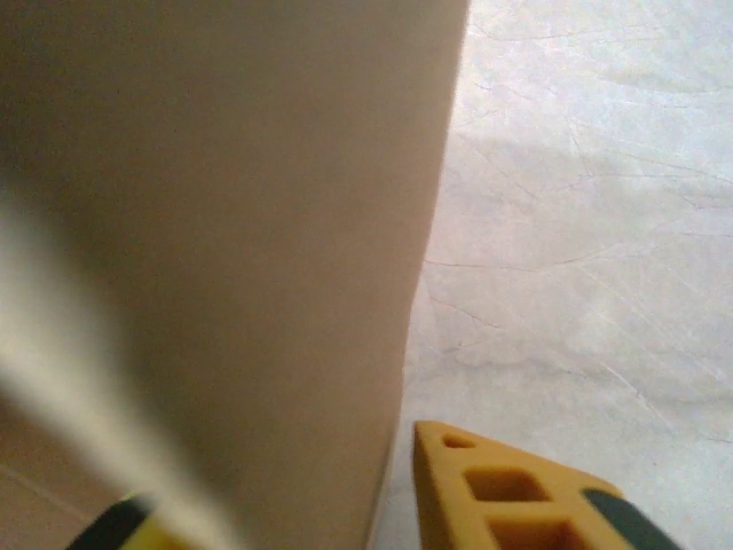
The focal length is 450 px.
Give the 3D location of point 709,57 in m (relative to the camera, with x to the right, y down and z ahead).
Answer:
(0.164, -0.103, 0.210)

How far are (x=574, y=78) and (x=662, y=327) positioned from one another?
0.132 metres

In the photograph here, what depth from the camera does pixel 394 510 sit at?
14.0cm

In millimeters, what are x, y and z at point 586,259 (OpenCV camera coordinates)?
(86, -6, 170)

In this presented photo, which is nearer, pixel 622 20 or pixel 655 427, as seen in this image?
pixel 655 427

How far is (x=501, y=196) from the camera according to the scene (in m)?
0.191

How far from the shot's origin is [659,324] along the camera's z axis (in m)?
0.153

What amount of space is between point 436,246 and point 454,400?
0.207 feet

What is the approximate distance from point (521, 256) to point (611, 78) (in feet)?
0.366

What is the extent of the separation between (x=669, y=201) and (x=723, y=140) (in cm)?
4.1

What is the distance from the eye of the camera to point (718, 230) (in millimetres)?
167

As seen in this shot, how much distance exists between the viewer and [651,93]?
206 millimetres

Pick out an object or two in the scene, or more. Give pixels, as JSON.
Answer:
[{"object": "cardboard wall", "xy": [230, 264]}]

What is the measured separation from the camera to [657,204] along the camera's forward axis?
0.177m

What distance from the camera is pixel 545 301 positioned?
0.165 meters

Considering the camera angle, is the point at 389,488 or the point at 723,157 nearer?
the point at 389,488

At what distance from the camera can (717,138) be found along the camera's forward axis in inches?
7.37

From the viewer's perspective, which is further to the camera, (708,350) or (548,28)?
(548,28)
